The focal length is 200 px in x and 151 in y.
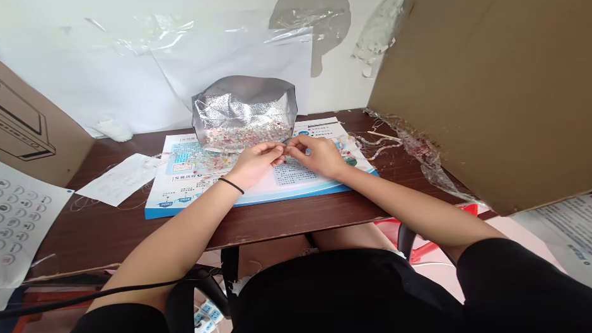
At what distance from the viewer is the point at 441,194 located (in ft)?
1.168

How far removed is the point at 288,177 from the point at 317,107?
0.291 meters

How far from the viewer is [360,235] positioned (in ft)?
1.454

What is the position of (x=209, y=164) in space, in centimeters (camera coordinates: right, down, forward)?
(-17.6, -0.4, 40.8)

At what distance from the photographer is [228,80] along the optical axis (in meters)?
0.395

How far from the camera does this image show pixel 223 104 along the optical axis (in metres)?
0.440

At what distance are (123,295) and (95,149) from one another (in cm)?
45.8

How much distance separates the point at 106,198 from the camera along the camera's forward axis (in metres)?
0.350

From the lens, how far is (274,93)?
455mm

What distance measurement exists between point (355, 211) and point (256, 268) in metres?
0.280

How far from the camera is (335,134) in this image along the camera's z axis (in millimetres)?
490

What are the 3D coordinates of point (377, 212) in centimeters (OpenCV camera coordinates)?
(13.5, 10.1, 32.6)

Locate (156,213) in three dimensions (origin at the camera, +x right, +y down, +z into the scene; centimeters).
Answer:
(-23.5, 10.6, 32.3)

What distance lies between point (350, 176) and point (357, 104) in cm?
34.7

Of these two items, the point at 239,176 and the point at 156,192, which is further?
the point at 156,192

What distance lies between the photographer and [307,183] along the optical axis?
371 millimetres

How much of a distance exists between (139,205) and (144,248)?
150 mm

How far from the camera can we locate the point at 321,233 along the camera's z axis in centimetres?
50.0

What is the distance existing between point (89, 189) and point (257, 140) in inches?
13.58
